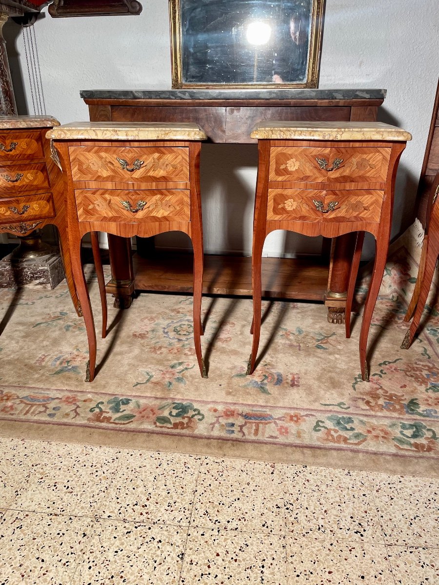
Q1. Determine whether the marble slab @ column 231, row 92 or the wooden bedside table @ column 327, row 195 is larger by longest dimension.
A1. The marble slab.

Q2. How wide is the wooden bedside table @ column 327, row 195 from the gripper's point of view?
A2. 0.39 m.

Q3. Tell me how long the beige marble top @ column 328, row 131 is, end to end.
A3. 0.44 m.

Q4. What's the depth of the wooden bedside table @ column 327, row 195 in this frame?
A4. 1.59 m.

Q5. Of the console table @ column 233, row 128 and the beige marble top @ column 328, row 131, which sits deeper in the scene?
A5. The console table.

